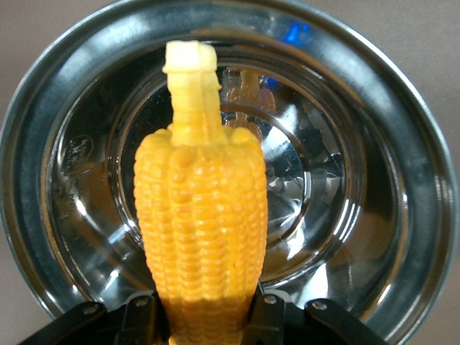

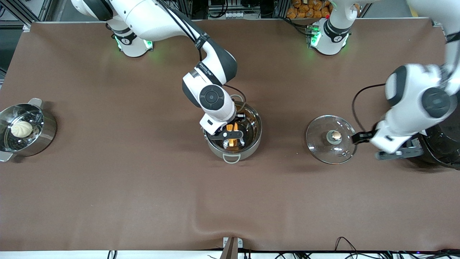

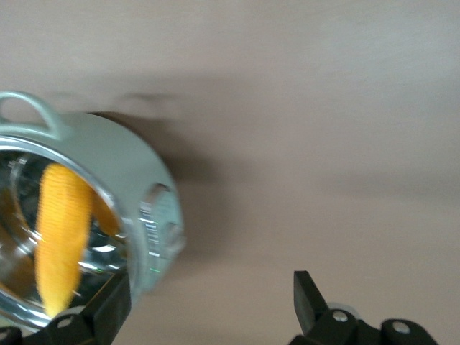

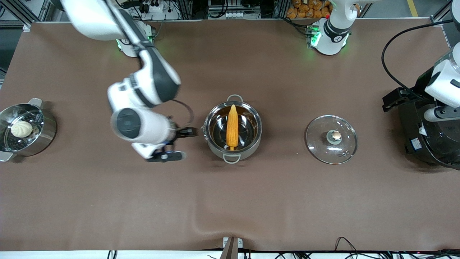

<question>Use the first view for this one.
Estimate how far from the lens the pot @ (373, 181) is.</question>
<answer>17.9cm</answer>
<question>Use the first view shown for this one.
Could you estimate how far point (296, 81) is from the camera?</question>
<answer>18.0cm</answer>
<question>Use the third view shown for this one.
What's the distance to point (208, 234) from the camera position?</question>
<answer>41.4cm</answer>
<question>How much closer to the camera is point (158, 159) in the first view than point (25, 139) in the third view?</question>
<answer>14.4cm</answer>
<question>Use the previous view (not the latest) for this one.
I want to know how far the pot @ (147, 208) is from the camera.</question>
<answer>28.7cm</answer>
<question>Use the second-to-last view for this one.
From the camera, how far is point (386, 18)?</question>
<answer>29.0cm</answer>
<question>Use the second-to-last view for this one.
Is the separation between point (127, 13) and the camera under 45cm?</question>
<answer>Yes</answer>
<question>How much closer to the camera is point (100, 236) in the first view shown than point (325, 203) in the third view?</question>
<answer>15.8cm</answer>
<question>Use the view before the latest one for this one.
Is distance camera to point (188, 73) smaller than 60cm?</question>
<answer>Yes</answer>
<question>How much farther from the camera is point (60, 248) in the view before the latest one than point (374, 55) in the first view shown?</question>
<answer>20.1cm</answer>
